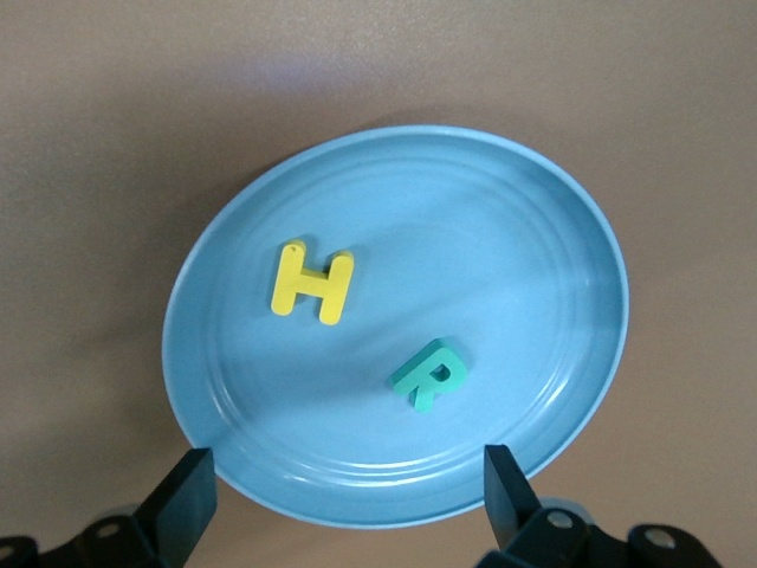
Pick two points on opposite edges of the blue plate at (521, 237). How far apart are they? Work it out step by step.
Actual size ≈ 19.2 cm
Edges: (190, 442), (600, 210)
Size in the image = √((600 - 190)² + (442 - 210)²) = 471 px
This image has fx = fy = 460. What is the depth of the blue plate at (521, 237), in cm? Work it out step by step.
Depth = focal length · actual size / size in the image = 460 · 19.2 / 471 = 18.8 cm
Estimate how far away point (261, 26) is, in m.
0.156
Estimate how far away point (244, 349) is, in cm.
20.0
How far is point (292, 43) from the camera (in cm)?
16.0
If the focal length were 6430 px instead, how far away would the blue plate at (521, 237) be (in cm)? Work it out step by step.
Depth = focal length · actual size / size in the image = 6430 · 19.2 / 471 = 262.1 cm
